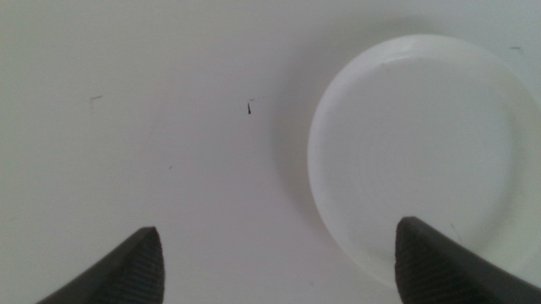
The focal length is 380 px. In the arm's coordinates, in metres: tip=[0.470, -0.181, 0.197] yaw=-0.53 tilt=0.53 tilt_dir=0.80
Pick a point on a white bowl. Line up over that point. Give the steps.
White bowl: at (423, 160)
Where the gripper would land: (248, 227)
Error right in the image ≈ 0.137 m
Error up in the image ≈ 0.047 m
Image right, in the arm's axes = (cos(yaw), sin(yaw)) = (cos(-0.53), sin(-0.53)) = (0.863, -0.506)
Image up, in the arm's axes = (-sin(yaw), cos(yaw)) = (0.506, 0.863)
Move = error right × image right + error up × image up = 0.137 × (0.863, -0.506) + 0.047 × (0.506, 0.863) = (0.142, -0.029) m
Goal = tip + move = (0.470, -0.181) + (0.142, -0.029) = (0.612, -0.210) m
Distance to move = √(0.142² + (-0.029)²) = 0.145 m
Lined up to begin with (within 0.02 m)? 0.145 ≥ 0.02, so no
